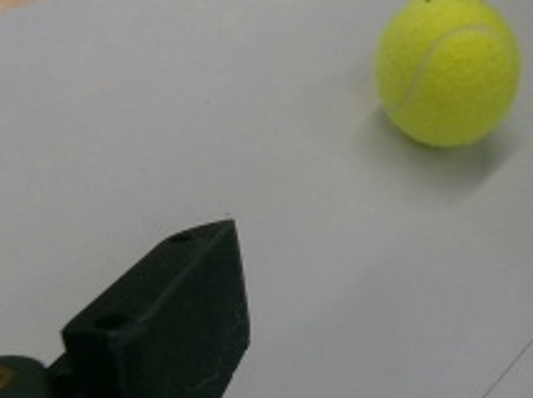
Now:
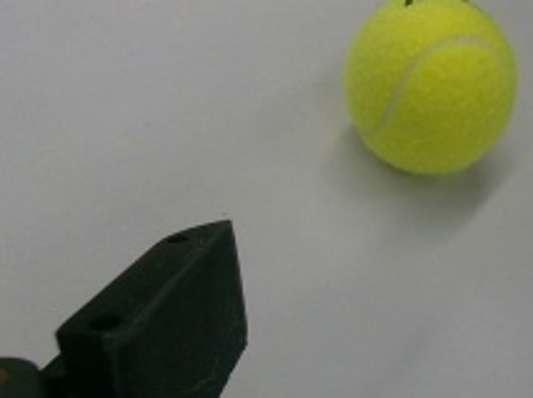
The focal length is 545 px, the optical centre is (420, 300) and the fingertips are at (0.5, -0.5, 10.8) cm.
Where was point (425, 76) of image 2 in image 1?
[443, 56]
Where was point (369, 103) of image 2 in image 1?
[395, 81]
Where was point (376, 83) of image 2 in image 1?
[401, 64]
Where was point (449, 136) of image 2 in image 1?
[461, 109]
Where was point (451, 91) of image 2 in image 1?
[464, 69]
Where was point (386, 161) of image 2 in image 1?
[408, 134]
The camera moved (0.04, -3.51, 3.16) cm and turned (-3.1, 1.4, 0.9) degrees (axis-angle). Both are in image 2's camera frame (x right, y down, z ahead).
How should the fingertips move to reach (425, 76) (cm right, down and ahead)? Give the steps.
In image 1: (443, 56)
Lens distortion: small
With the camera's turn undone = (443, 56) rotated by (3.1, -1.4, -0.9) degrees = (426, 20)
Parallax in y = 20 − 76 = -56 px
Pixels from centre = 20 − 300 = -280 px
Depth = (focal length × move down − pixels from centre × move ahead) / parallax = (545 × (-3.51) − (-280) × 3.16) / (-56) = (-1912.95 − (-884.8)) / (-56) = -1028.15 / (-56) = 18.4 cm
Right of the camera = (x − centre x) × depth / focal length = (425 − 420) × 18.4 / 545 = 0.2 cm
Down from the camera = (y − centre y) × depth / focal length = (76 − 300) × 18.4 / 545 = -7.6 cm
From the fingertips = (right, down, depth) − fingertips = (0.2, -7.6, 18.4) − (0.5, -0.5, 10.8) = (-0.3, -7.1, 7.6) cm
Between the fingers? no
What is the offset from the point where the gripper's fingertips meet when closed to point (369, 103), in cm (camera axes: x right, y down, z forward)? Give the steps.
In image 1: (395, 81)
Lens distortion: small
With the camera's turn undone = (395, 81) rotated by (3.1, -1.4, -0.9) degrees = (377, 46)
Parallax in y = 46 − 103 = -57 px
Pixels from centre = 46 − 300 = -254 px
Depth = (focal length × move down − pixels from centre × move ahead) / parallax = (545 × (-3.51) − (-254) × 3.16) / (-57) = (-1912.95 − (-802.64)) / (-57) = -1110.31 / (-57) = 19.5 cm
Right of the camera = (x − centre x) × depth / focal length = (369 − 420) × 19.5 / 545 = -1.8 cm
Down from the camera = (y − centre y) × depth / focal length = (103 − 300) × 19.5 / 545 = -7.0 cm
From the fingertips = (right, down, depth) − fingertips = (-1.8, -7.0, 19.5) − (0.5, -0.5, 10.8) = (-2.3, -6.5, 8.7) cm
Between the fingers? no
